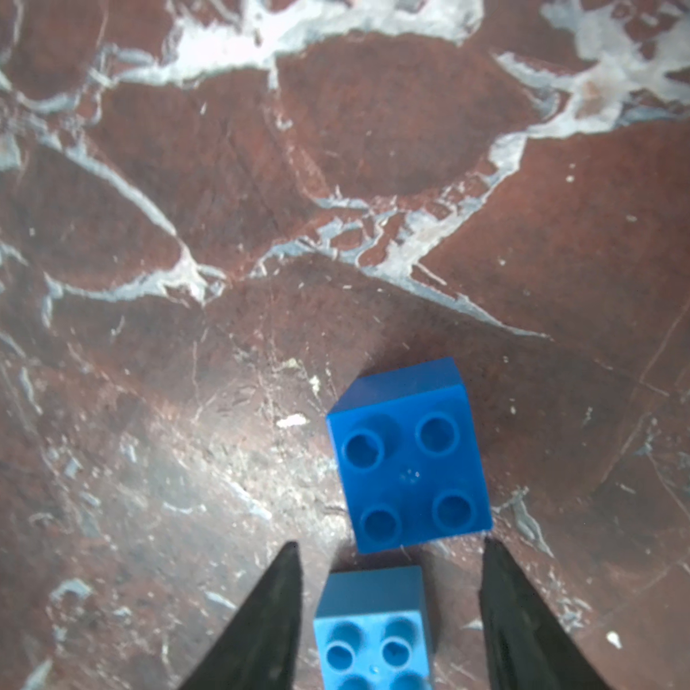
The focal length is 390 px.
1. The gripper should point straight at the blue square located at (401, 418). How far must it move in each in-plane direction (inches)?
right: 0.1 in / up: 1.3 in
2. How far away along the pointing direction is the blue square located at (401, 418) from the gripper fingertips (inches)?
0.3 in
